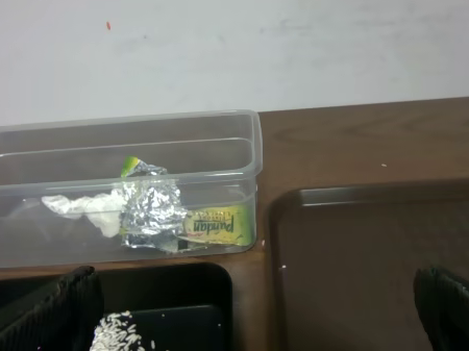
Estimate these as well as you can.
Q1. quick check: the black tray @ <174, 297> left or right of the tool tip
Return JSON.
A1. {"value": "left"}

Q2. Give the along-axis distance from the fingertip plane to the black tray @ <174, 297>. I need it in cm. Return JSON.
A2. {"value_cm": 13.0}

